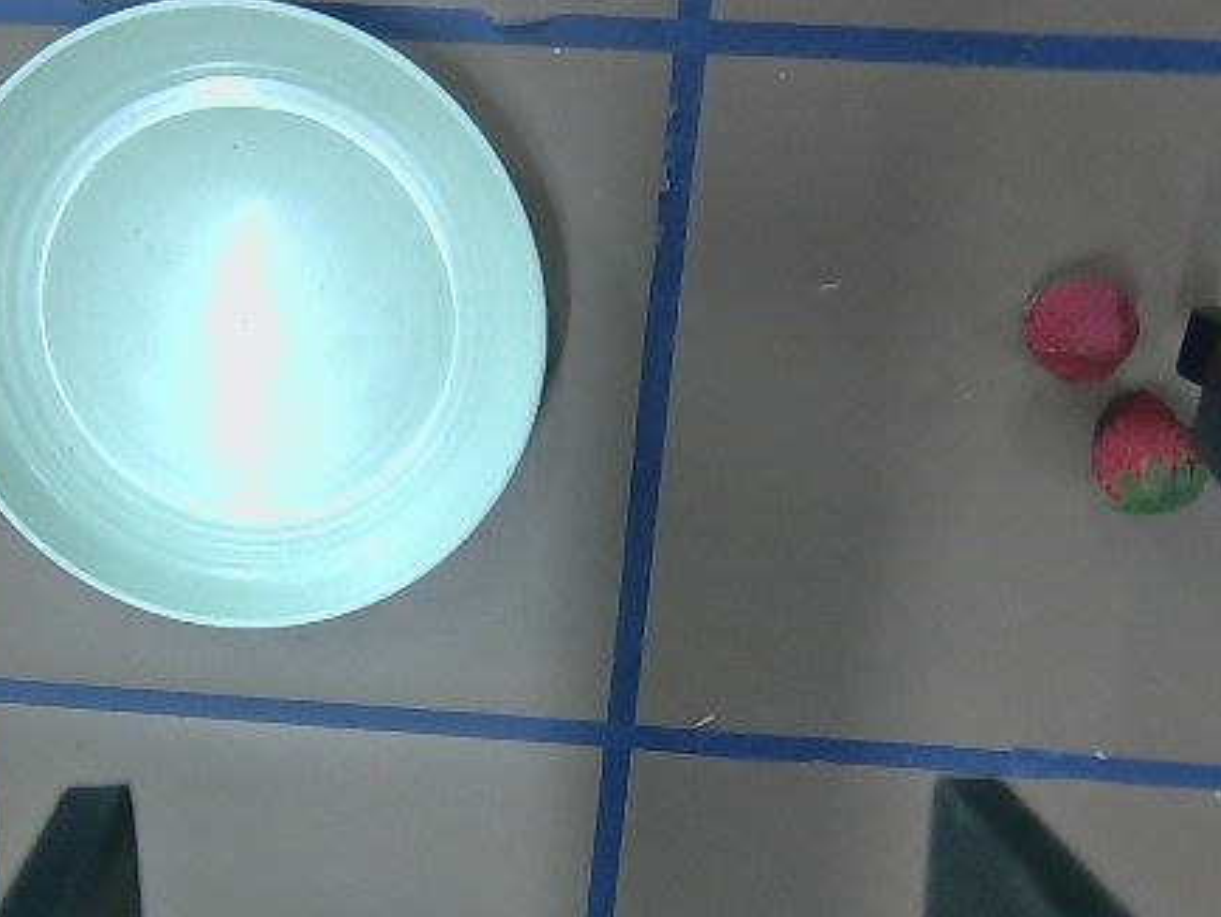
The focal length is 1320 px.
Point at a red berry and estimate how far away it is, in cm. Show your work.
Pixel: (1078, 322)
Edges: (1081, 282), (1081, 383)
Size in the image = 383 − 282 = 101 px
Physical size ≈ 3.0 cm
Depth = focal length × physical size ÷ size in the image = 1320 × 3.0 ÷ 101 = 39.2 cm
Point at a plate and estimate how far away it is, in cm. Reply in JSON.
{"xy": [234, 293], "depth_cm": 42.9}
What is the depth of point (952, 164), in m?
0.405
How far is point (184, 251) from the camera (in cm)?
42.6
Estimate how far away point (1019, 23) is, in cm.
39.2
